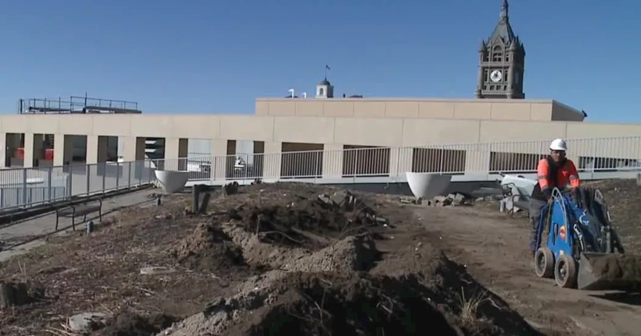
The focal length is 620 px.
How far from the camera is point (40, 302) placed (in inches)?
255

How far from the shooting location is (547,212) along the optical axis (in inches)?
360

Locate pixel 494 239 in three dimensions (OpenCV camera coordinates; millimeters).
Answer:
(3597, 1490, 12938)

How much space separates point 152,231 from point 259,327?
7360mm

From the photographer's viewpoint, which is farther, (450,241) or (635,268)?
(450,241)

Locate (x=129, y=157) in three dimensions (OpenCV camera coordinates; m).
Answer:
(-13.26, -0.75, 43.31)

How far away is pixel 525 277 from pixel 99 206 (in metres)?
9.96

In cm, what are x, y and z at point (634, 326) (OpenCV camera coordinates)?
(355, 180, 705)

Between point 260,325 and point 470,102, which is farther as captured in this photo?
point 470,102

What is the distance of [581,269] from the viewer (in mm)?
7789

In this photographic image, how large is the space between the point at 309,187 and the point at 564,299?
46.6ft

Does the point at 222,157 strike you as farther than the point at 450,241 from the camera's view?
Yes

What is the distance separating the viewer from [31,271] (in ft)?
27.7

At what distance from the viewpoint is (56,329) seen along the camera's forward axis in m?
5.64

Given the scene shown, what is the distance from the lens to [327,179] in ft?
81.5

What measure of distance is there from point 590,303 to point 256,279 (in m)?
4.30

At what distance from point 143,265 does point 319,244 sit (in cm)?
324

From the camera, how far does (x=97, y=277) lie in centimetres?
773

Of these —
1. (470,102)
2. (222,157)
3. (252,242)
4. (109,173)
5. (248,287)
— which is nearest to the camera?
(248,287)

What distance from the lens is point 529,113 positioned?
35.2 metres

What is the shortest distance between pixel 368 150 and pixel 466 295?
18893 mm

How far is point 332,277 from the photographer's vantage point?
5.68m

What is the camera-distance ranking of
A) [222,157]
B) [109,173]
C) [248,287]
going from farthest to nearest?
[222,157]
[109,173]
[248,287]
